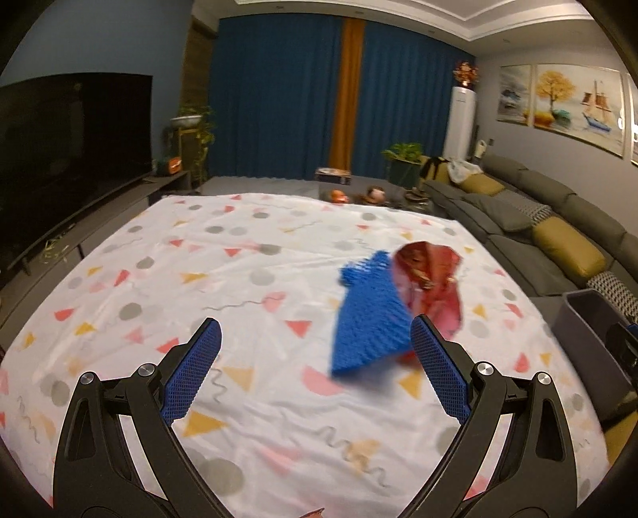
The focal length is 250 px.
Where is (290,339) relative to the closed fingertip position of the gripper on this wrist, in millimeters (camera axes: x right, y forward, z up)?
(-25, 91, -47)

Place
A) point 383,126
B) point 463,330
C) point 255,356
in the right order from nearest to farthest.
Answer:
1. point 255,356
2. point 463,330
3. point 383,126

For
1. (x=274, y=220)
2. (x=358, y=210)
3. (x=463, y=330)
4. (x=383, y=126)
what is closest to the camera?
(x=463, y=330)

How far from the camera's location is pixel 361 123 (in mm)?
2779

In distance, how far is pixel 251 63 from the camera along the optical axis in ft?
7.644

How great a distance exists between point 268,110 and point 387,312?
3.179 m

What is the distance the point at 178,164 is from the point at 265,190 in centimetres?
111.2

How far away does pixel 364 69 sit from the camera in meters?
2.400

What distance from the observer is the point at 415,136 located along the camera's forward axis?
2833 millimetres

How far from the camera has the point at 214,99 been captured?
8.352 ft

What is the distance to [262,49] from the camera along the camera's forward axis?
2237mm

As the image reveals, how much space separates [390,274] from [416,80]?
3.409 m

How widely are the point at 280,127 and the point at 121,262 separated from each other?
300.0 centimetres

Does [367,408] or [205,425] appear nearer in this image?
[205,425]

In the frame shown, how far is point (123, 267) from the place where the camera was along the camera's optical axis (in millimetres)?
275

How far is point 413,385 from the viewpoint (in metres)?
0.182

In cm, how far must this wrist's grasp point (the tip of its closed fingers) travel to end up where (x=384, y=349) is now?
7.9

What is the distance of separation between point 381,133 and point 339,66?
3.485 ft

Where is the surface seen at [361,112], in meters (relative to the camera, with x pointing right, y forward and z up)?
(0.570, 2.707, 1.808)

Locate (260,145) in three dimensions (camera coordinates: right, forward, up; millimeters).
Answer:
(-727, 2908, 1414)

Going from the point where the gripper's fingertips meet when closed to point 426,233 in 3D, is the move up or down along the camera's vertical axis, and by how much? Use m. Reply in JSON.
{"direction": "up", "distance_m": 0.076}

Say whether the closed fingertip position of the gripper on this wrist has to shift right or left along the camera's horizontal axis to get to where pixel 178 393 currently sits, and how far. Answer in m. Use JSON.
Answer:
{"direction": "left", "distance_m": 0.047}

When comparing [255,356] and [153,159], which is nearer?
[255,356]

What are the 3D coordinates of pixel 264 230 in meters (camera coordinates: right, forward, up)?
(-0.088, 0.410, 0.039)

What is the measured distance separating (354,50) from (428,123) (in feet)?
4.589

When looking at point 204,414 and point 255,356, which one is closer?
point 204,414

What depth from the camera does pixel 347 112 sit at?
271.0cm
